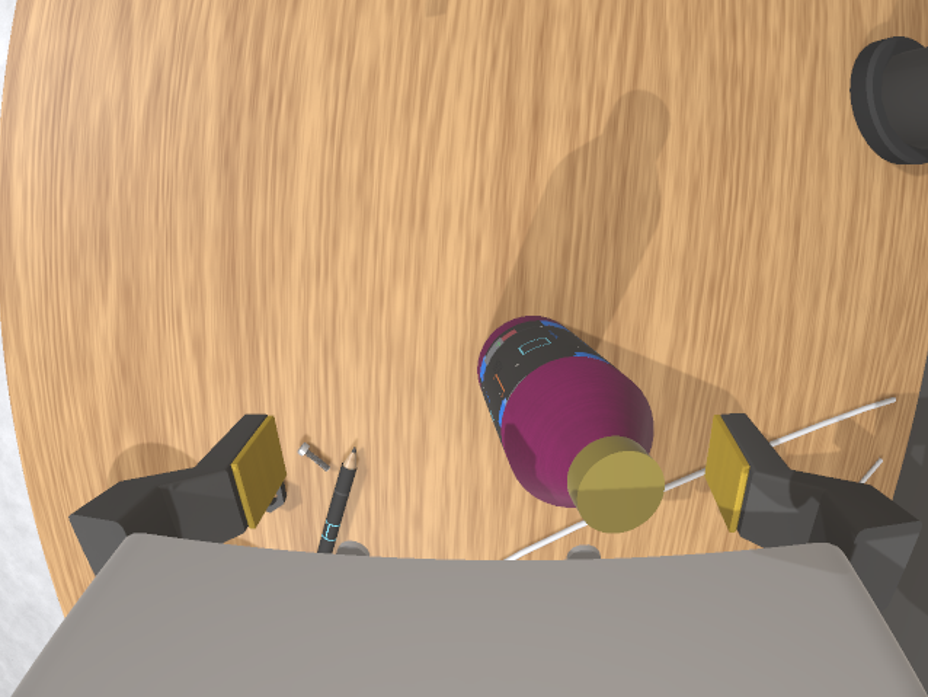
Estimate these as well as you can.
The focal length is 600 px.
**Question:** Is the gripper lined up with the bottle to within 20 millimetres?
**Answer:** Nope

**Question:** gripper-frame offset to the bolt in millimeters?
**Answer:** Left: 112 millimetres, down: 100 millimetres and forward: 152 millimetres

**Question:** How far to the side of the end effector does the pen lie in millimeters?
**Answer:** Left: 100 millimetres

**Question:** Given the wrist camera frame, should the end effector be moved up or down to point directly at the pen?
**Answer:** Down

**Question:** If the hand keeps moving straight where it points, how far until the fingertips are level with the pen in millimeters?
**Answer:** 146 millimetres

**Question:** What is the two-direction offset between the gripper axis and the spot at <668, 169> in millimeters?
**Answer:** Right: 88 millimetres and up: 47 millimetres

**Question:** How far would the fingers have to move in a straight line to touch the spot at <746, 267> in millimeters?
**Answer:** 261 millimetres

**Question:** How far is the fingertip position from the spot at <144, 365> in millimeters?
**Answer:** 258 millimetres

